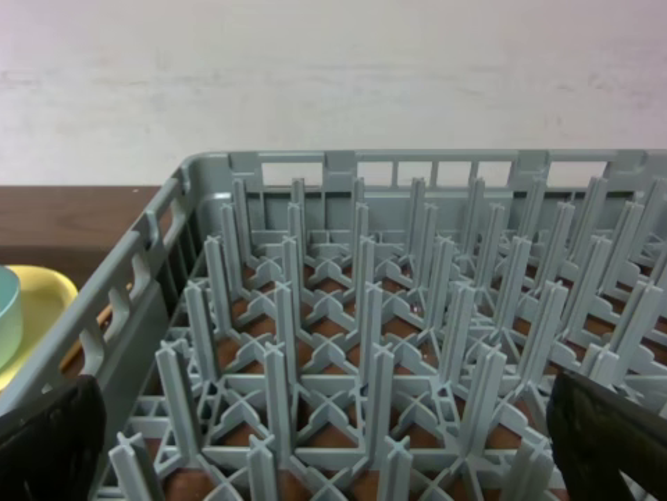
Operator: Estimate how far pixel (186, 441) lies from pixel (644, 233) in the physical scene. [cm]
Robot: 43.8
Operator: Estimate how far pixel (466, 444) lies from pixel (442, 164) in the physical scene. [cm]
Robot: 36.2
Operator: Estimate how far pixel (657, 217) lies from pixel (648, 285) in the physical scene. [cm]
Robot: 25.1
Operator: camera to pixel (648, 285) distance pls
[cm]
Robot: 26.5
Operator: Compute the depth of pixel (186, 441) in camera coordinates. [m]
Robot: 0.248
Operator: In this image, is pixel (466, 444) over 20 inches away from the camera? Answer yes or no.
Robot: no
